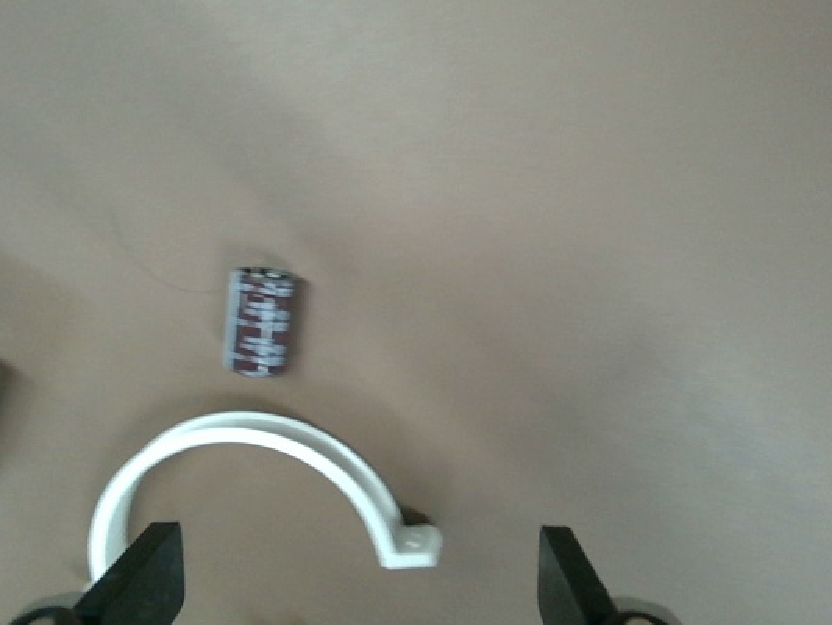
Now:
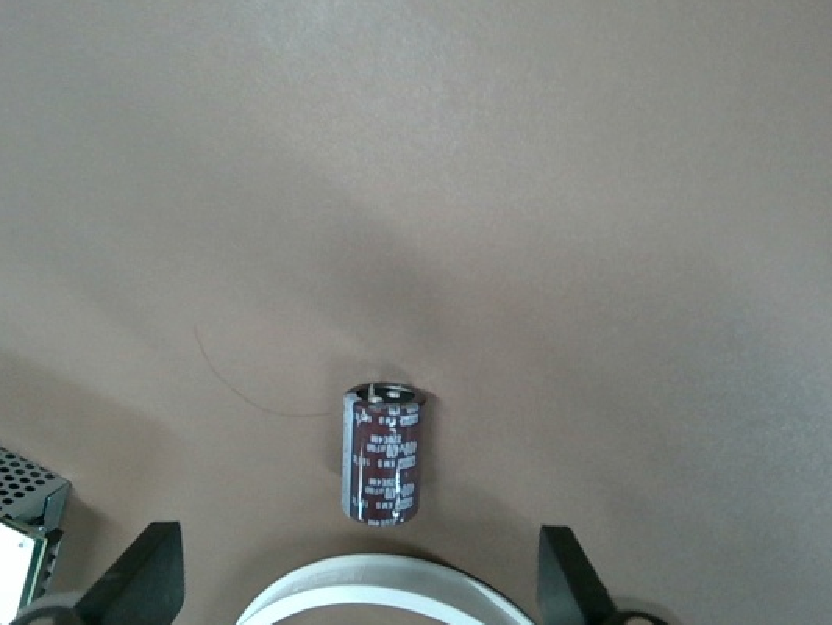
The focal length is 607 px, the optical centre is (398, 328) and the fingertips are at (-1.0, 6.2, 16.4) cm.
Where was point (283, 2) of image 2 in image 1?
out of view
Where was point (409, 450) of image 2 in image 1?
[282, 318]
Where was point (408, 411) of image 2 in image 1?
[284, 285]
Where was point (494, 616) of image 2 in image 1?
[343, 462]
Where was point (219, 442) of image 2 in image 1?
[123, 308]
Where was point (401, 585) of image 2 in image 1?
[269, 431]
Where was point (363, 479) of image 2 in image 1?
[240, 336]
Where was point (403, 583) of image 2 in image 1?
[271, 430]
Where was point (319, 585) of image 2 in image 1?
[203, 427]
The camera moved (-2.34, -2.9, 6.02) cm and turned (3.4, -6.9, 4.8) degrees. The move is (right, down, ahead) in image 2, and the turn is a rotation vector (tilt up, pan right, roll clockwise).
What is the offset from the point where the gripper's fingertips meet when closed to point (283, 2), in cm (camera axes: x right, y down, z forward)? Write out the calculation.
In image 1: out of view, so can't triangulate
Depth by eye ≈ 21.4 cm
Right of the camera = (x - centre x) * depth / focal length = (283 - 398) * 21.4 / 607 = -4.1 cm
Down from the camera = (y - centre y) * depth / focal length = (2 - 328) * 21.4 / 607 = -11.5 cm
From the fingertips = (right, down, depth) - fingertips = (-4.1, -11.5, 21.4) - (-1.0, 6.2, 16.4) = (-3.1, -17.7, 5.0) cm
Between the fingers? no
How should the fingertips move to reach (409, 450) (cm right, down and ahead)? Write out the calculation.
In image 1: (282, 318)
Lens distortion: small
Without the rotation = (282, 318) rotated by (-3.4, 6.9, -4.8) degrees = (357, 360)
Disparity in y = 360 - 450 = -90 px
Pixels from centre = 360 - 328 = 32 px
Depth = (focal length * move down - pixels from centre * move ahead) / disparity = (607 * (-2.9) - 32 * 6.02) / (-90) = (-1760.3 - 192.64) / (-90) = -1952.94 / (-90) = 21.7 cm
Right of the camera = (x - centre x) * depth / focal length = (409 - 398) * 21.7 / 607 = 0.4 cm
Down from the camera = (y - centre y) * depth / focal length = (450 - 328) * 21.7 / 607 = 4.4 cm
From the fingertips = (right, down, depth) - fingertips = (0.4, 4.4, 21.7) - (-1.0, 6.2, 16.4) = (1.4, -1.8, 5.3) cm
Between the fingers? no
